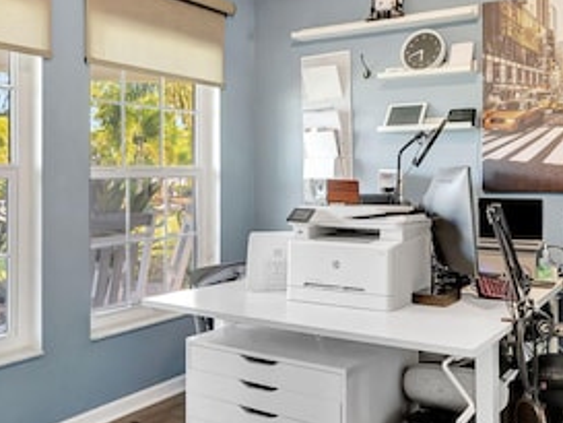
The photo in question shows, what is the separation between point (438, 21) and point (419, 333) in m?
2.09

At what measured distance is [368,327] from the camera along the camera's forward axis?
1664 millimetres

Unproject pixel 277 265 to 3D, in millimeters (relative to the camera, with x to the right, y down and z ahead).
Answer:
(-3, 188, 2165)

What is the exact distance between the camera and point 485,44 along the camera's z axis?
295cm

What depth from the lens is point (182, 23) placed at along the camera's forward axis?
332cm

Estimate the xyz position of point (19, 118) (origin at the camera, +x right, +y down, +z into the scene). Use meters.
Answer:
(-1.16, -0.43, 2.81)

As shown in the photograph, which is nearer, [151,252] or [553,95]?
[553,95]

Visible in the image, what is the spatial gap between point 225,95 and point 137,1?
0.82 metres

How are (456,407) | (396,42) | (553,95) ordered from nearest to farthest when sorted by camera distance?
(456,407) → (553,95) → (396,42)

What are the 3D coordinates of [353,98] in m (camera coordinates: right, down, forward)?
(0.44, -0.68, 3.47)

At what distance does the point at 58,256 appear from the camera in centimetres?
291

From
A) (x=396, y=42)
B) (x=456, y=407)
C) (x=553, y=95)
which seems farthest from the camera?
(x=396, y=42)

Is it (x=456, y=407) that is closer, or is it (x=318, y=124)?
(x=456, y=407)

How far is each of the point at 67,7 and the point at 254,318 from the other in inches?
73.2

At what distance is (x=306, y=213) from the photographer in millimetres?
2025

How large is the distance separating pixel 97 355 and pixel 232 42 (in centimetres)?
197

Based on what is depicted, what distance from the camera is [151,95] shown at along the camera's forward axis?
337cm

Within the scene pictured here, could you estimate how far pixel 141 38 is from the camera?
3.12 metres

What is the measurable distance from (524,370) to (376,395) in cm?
46

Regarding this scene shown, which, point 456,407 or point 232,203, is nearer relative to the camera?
point 456,407

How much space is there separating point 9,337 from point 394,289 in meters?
1.87

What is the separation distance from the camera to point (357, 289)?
1867mm

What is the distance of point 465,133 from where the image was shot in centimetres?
308
